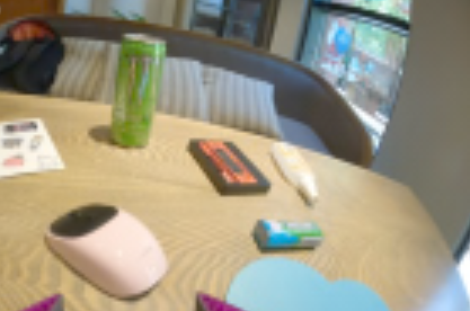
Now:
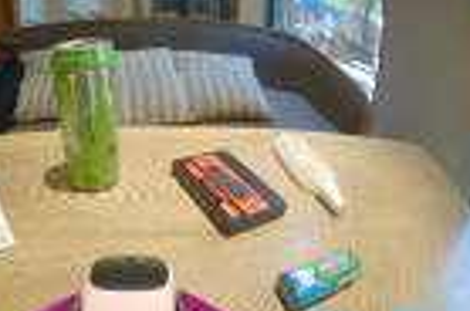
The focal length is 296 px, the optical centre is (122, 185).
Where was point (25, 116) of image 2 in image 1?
[59, 93]
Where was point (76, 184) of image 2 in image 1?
[115, 139]
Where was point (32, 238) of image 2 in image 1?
[78, 167]
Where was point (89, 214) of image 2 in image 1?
[123, 161]
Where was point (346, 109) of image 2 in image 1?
[350, 147]
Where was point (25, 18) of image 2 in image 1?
[69, 6]
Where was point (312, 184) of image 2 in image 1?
[295, 179]
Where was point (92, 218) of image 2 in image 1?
[125, 163]
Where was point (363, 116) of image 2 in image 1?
[364, 155]
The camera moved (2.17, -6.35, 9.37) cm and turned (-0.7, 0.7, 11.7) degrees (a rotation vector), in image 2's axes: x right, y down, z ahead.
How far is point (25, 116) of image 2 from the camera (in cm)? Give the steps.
Same point in image 1: (59, 93)
Lens distortion: too large to triangulate
Depth by eye ≈ 102.5 cm
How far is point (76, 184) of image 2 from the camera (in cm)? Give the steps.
Same point in image 1: (115, 139)
Lens distortion: small
Without the rotation = (115, 139) rotated by (0.7, -0.7, -11.7) degrees = (102, 138)
Parallax in y = 138 - 184 = -46 px
Pixels from centre = 138 - 185 = -47 px
Depth = (focal length × move down - pixels from centre × move ahead) / parallax = (296 × (-6.35) - (-47) × 9.37) / (-46) = (-1879.6 - (-440.39)) / (-46) = -1439.21 / (-46) = 31.3 cm
